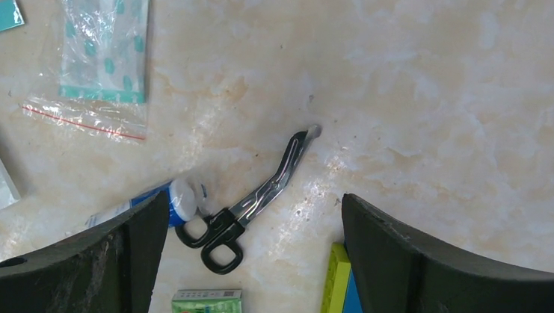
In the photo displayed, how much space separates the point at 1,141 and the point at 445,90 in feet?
1.171

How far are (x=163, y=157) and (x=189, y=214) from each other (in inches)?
2.11

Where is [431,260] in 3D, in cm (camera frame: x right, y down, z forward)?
(3.6, 2.4, 7.7)

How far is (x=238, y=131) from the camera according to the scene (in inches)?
9.95

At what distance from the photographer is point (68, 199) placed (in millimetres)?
265

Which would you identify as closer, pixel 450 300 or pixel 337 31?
pixel 450 300

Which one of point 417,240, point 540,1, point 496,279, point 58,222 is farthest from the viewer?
point 58,222

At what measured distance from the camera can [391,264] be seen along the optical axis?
0.095 meters

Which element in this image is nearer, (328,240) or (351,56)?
(351,56)

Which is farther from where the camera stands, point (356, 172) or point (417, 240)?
point (356, 172)

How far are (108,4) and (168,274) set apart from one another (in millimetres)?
222

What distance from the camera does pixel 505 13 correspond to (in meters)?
0.235

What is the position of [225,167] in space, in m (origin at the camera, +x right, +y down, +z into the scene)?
(-0.042, 0.009, 0.258)

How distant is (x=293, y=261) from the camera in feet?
0.890

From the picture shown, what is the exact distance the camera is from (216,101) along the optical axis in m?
0.249

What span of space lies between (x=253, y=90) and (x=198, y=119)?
4.9 centimetres

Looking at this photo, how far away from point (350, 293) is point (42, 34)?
1.009 ft

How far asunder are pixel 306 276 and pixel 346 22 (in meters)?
0.204

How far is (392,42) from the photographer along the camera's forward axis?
0.786 ft

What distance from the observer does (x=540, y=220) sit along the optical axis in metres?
0.262

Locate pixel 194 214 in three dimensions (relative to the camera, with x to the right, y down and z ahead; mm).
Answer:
(-63, 44, 244)

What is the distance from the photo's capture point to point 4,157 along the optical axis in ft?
0.853

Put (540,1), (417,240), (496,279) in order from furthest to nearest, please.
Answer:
(540,1)
(417,240)
(496,279)
